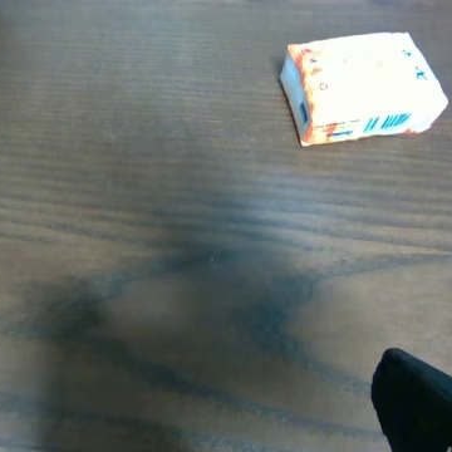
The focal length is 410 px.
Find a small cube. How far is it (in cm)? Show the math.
Position in the image: (363, 89)
Opposite edges: (287, 95), (435, 78)
Size in pixels = sqrt((435 - 287)^2 + (95 - 78)^2) = 149 px
True size: about 7.5 cm
Distance = focal length * true size / size in pixels = 410 * 7.5 / 149 = 20.6 cm
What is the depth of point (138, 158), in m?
0.223
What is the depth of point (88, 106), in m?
0.238
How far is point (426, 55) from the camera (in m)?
0.253
